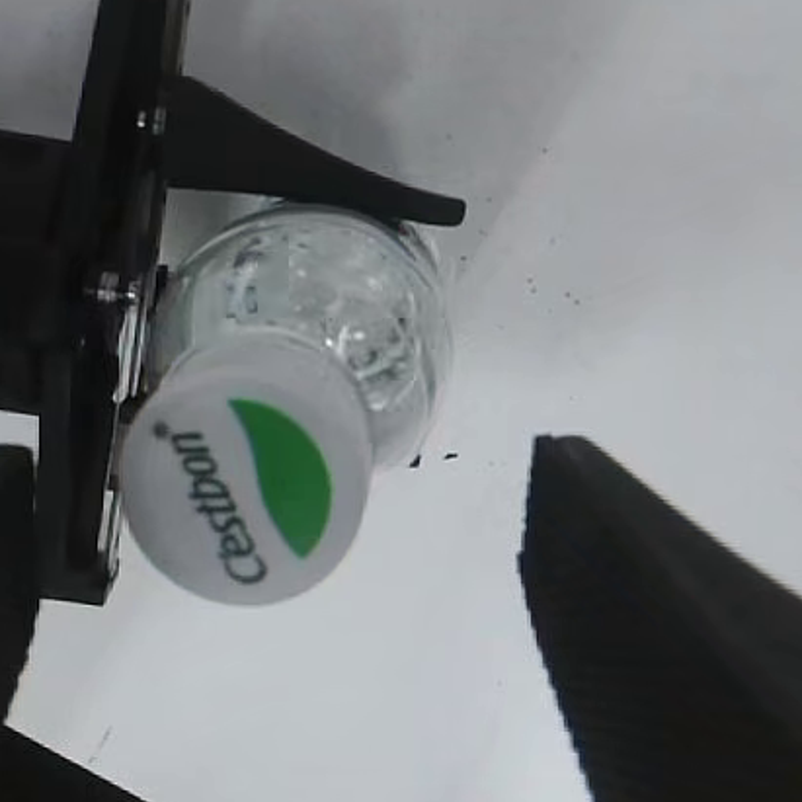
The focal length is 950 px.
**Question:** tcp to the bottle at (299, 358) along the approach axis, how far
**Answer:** 0.5 inches

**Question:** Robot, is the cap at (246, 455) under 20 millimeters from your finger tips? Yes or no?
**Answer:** yes

